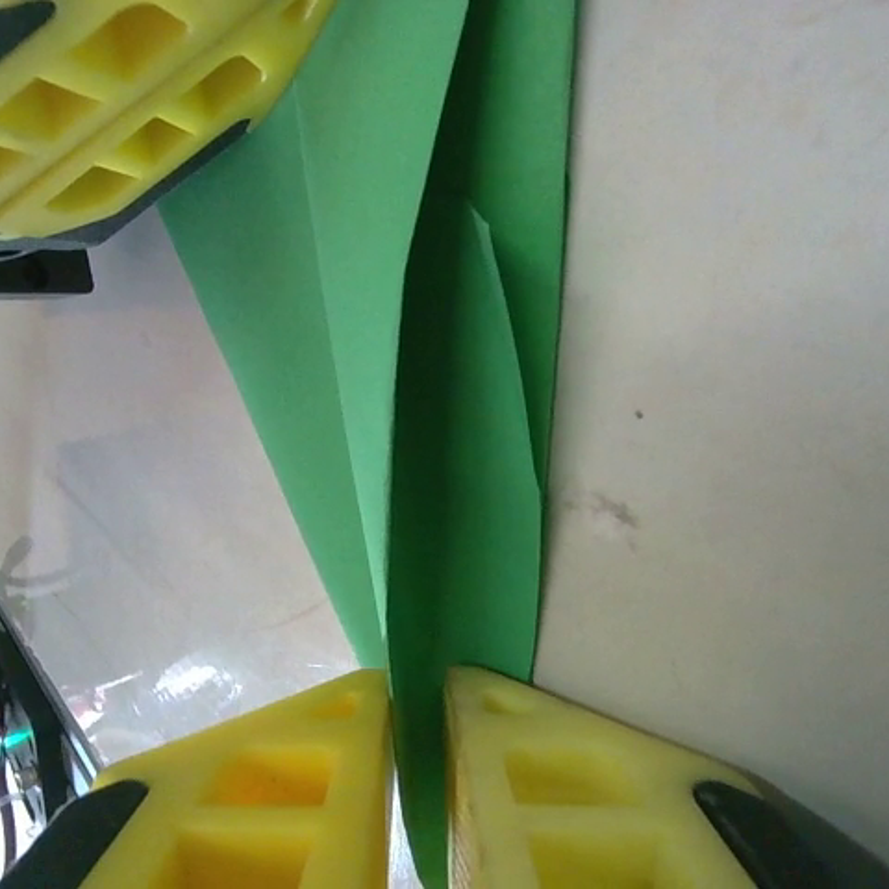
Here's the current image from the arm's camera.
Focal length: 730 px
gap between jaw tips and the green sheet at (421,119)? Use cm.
7.0

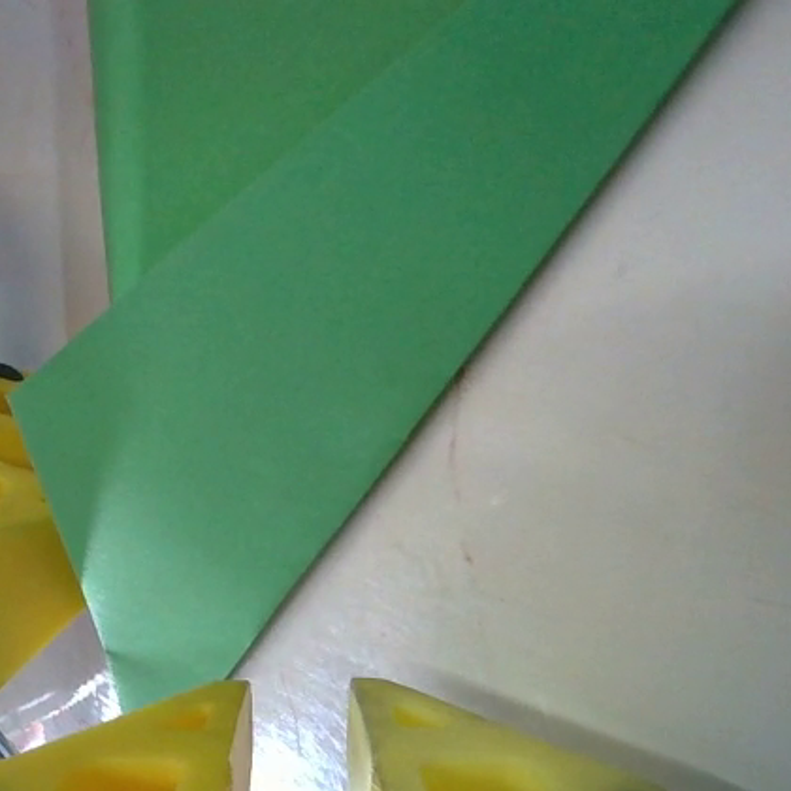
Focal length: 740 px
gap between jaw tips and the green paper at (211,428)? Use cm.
4.3

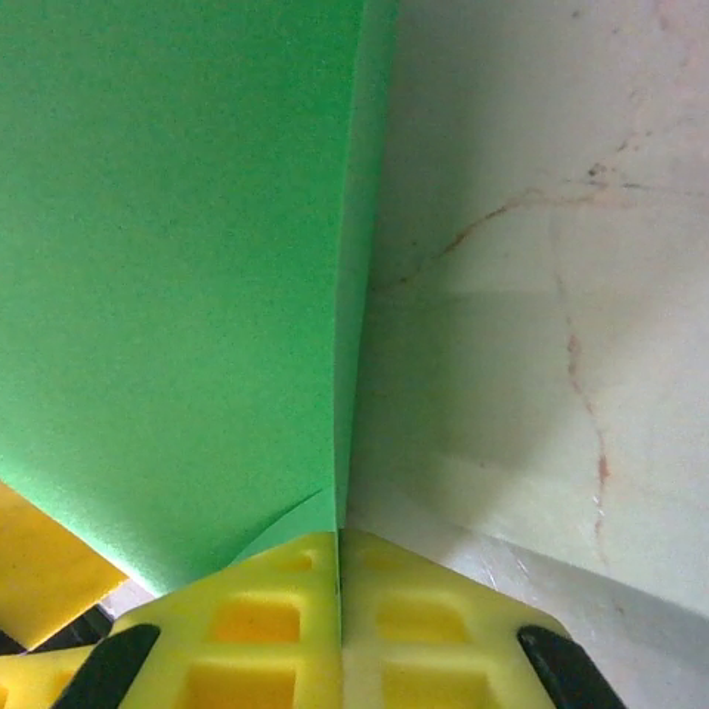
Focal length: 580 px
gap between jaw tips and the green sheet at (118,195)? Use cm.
6.6

